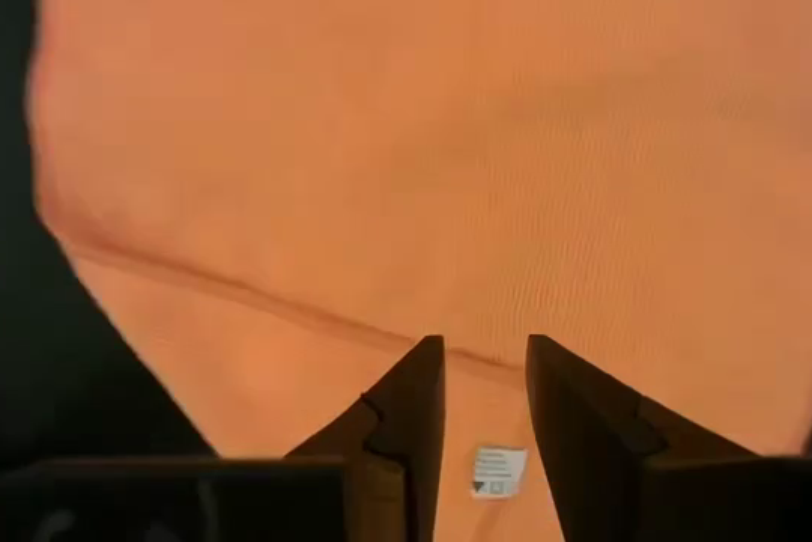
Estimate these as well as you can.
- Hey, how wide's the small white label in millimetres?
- Somewhere near 20 mm.
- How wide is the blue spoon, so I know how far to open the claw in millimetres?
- I can't tell, because I don't see any blue spoon.
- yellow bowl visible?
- no
